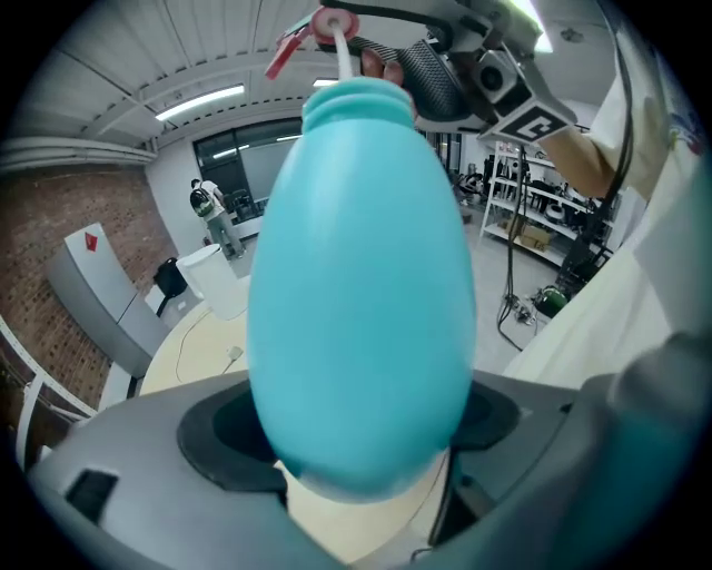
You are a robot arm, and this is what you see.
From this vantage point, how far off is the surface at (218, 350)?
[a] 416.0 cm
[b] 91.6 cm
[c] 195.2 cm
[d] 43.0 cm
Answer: [d]
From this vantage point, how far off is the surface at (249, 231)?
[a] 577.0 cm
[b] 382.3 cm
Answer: [b]
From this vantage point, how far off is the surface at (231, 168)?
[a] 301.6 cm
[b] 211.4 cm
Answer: [a]
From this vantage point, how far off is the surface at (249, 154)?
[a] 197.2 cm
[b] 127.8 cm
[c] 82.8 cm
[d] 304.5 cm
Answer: [d]
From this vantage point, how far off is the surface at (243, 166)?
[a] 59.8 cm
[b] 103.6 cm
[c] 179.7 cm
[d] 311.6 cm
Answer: [d]
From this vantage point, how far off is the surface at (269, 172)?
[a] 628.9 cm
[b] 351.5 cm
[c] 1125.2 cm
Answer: [b]
